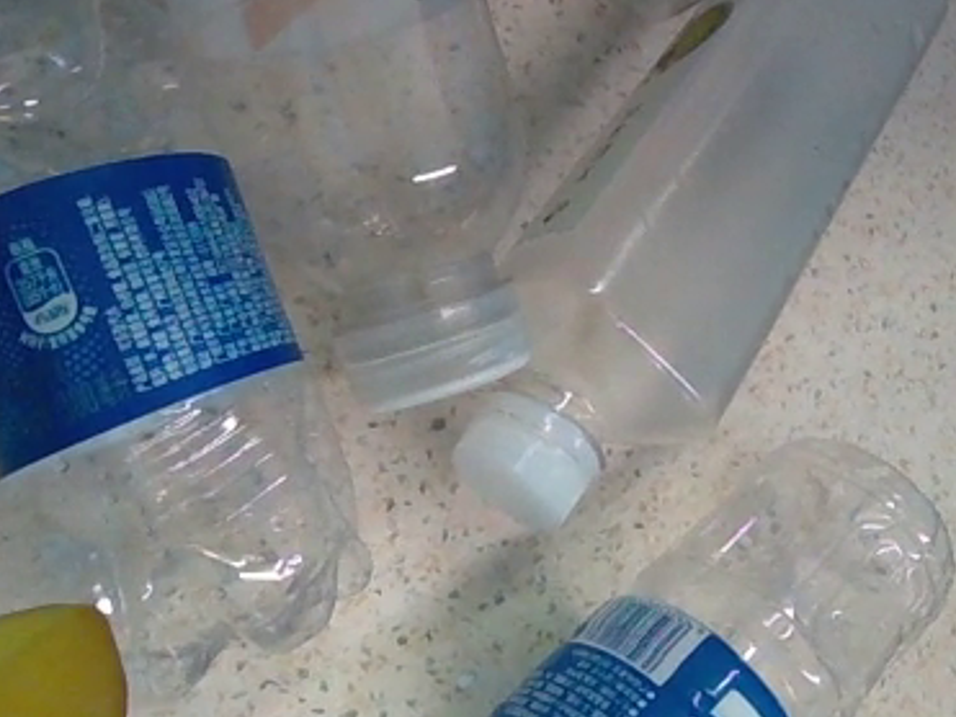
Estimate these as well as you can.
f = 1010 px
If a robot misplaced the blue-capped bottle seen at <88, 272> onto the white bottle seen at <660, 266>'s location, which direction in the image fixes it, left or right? left
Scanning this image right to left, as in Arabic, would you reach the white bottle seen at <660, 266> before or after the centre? before
